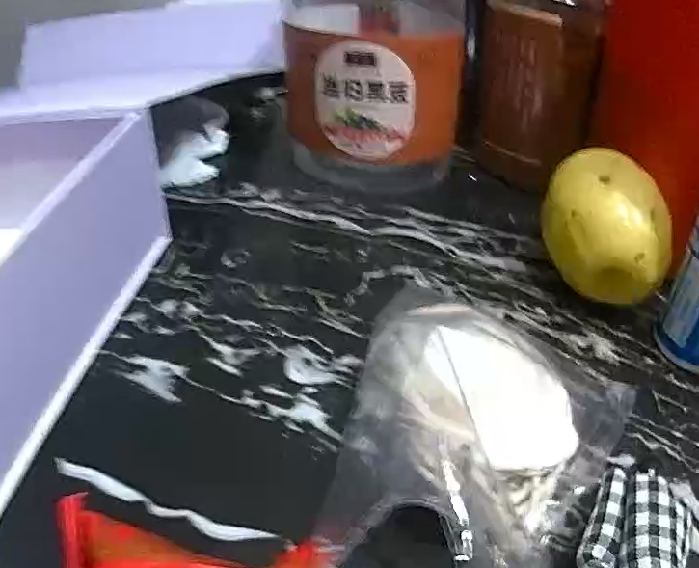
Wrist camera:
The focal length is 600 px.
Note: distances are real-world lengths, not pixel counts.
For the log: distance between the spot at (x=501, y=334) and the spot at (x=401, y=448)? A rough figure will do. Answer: That's roughly 0.05 meters.
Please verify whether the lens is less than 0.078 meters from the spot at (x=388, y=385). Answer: No.
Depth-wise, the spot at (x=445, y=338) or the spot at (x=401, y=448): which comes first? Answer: That would be the spot at (x=401, y=448).
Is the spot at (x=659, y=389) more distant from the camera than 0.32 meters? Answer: No.
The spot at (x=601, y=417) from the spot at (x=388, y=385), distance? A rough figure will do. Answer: About 0.08 meters apart.
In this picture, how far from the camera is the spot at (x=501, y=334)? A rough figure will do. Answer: Somewhere near 0.17 meters.
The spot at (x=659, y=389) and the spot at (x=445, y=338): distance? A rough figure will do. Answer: About 0.09 meters, straight-line.
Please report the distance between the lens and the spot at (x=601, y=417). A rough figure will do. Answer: Depth: 0.18 meters.
